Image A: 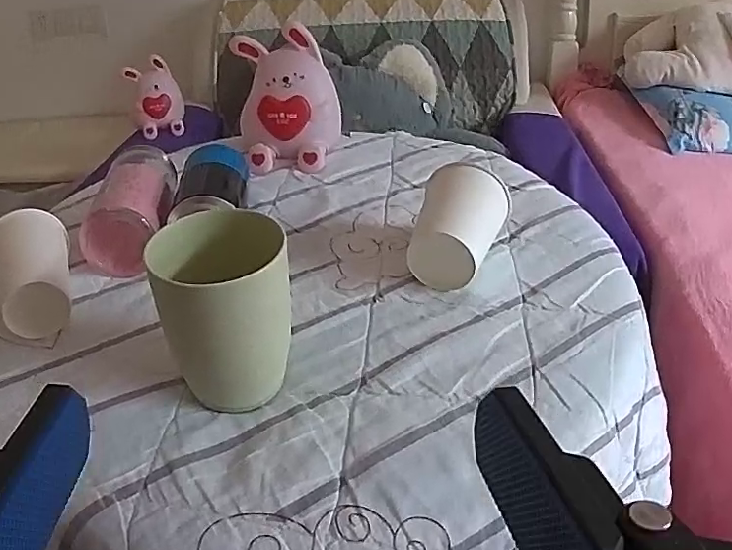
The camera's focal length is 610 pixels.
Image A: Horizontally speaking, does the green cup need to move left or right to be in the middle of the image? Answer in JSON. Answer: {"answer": "right"}
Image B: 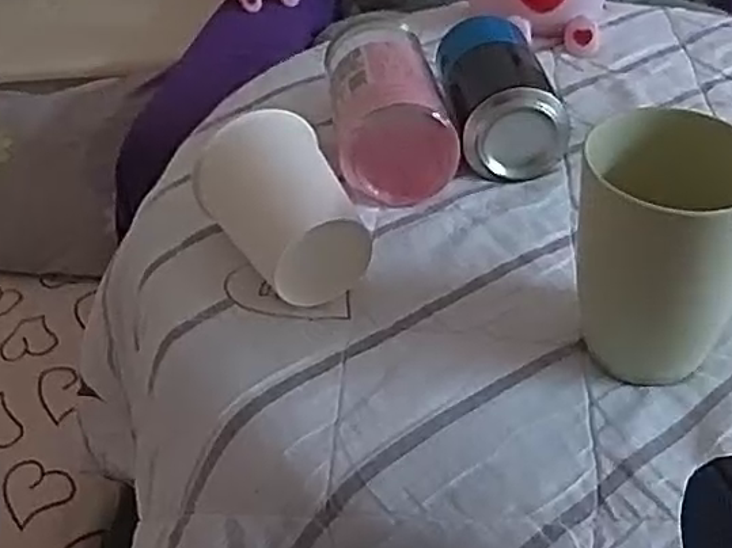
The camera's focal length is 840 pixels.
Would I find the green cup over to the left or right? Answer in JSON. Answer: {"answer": "right"}
